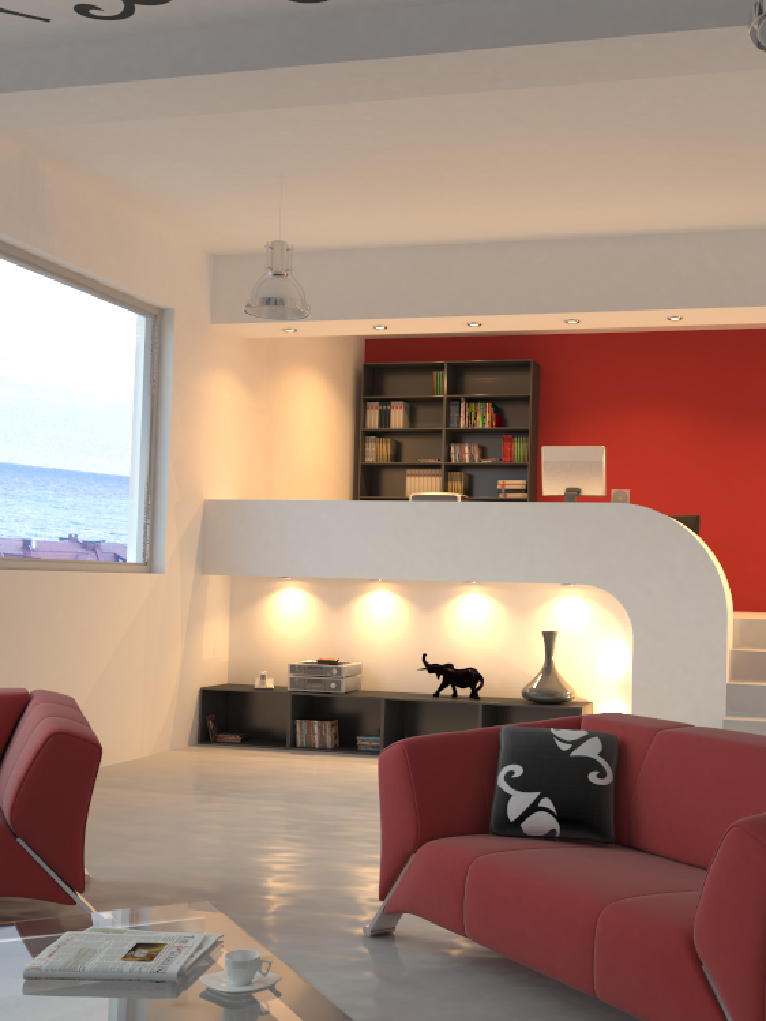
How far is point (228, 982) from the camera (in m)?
2.64
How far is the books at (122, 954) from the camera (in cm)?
282.3
